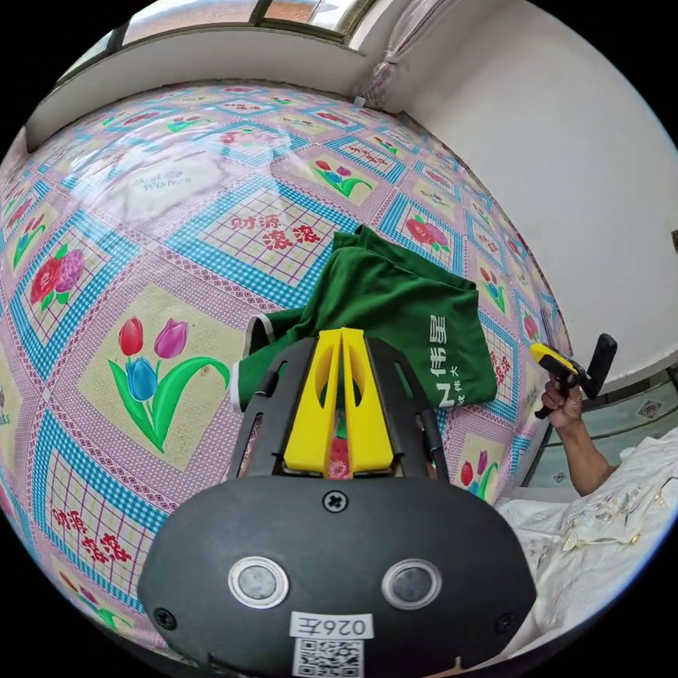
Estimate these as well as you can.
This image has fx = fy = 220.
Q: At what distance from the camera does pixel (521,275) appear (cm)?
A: Roughly 74.5 cm.
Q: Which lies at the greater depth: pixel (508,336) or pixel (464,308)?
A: Pixel (508,336).
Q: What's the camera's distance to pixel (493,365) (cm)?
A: Roughly 42.9 cm.
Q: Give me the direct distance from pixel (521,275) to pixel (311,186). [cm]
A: Roughly 96.2 cm.
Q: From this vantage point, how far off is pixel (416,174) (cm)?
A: Roughly 65.3 cm.
